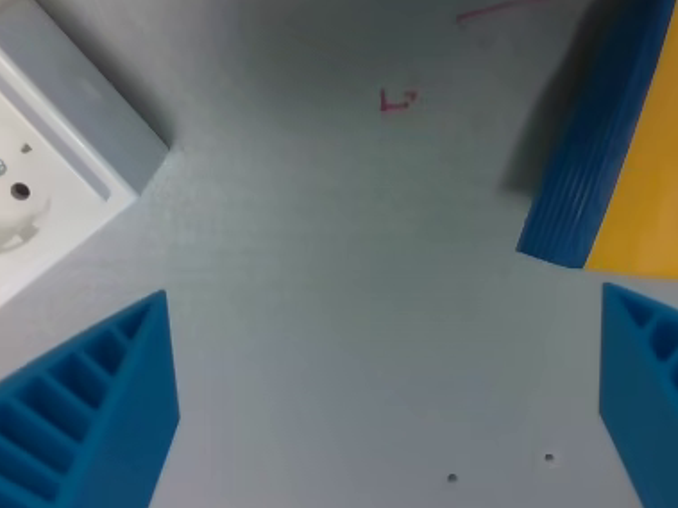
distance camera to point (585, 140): 0.316 m
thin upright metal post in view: no
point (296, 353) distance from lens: 0.382 m
